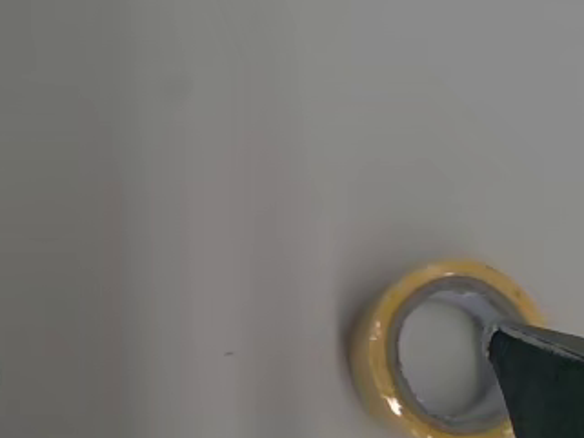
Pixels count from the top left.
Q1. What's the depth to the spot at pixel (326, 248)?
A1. The estimated depth of the spot at pixel (326, 248) from the camera is 18.8 cm.

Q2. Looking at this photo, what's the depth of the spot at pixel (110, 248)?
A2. The spot at pixel (110, 248) lies at roughly 17.9 cm from the camera.

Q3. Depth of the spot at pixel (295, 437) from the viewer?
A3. The scene depth at the spot at pixel (295, 437) is 17.6 cm.

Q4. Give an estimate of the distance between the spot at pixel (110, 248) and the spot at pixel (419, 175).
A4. The 3D distance between the spot at pixel (110, 248) and the spot at pixel (419, 175) comes to 8.3 cm.

